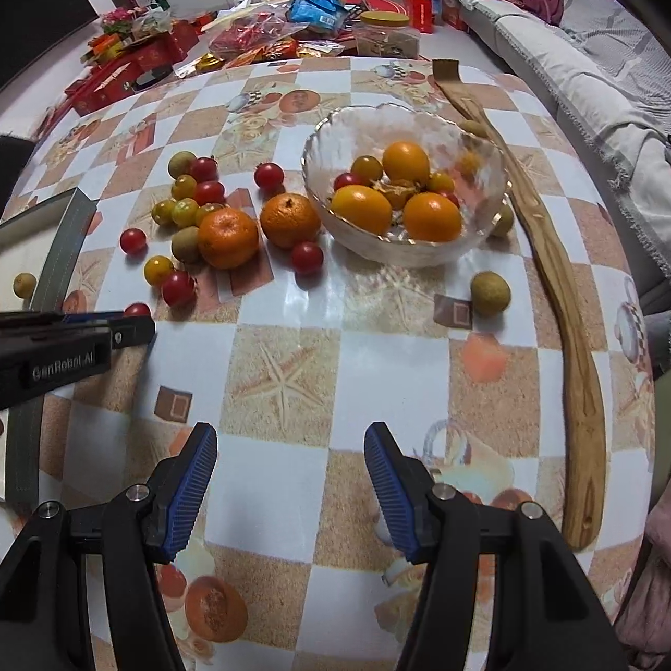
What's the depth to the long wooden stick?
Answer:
16.4 cm
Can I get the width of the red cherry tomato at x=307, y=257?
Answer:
1.9 cm
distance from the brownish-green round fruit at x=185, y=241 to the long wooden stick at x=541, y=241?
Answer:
25.0 cm
